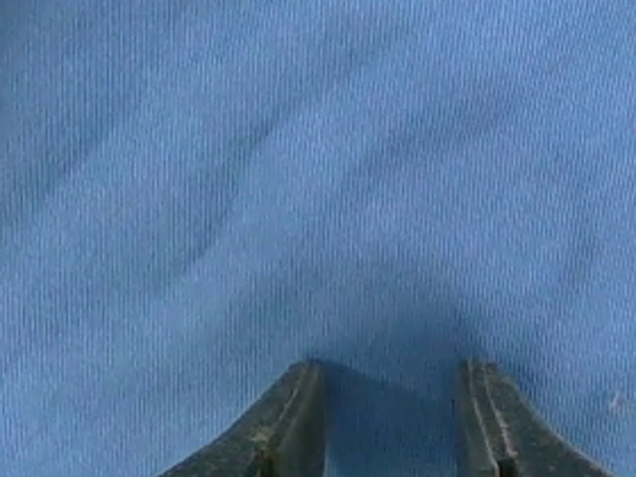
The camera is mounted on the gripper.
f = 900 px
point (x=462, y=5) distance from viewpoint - 0.13 m
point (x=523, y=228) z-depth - 0.14 m
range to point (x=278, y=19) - 0.13 m
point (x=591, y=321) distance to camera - 0.14 m
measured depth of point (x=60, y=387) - 0.15 m
